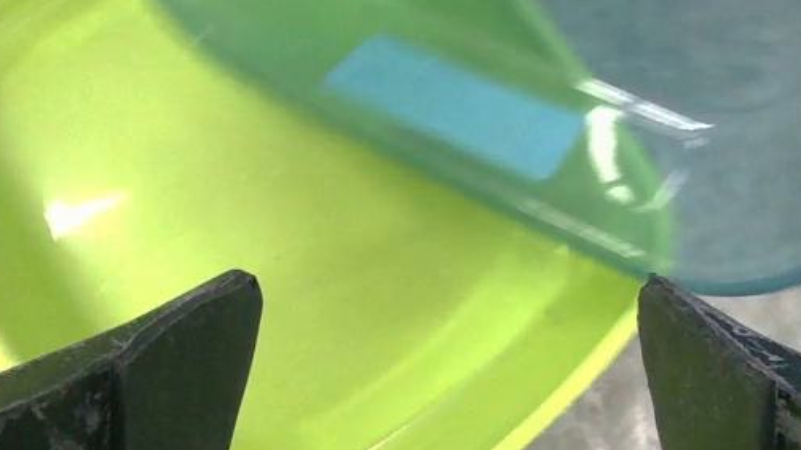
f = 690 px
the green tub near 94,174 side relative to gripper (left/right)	left
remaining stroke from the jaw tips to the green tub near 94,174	15.9 cm
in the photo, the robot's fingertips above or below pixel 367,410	above
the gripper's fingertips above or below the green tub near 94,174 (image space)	below
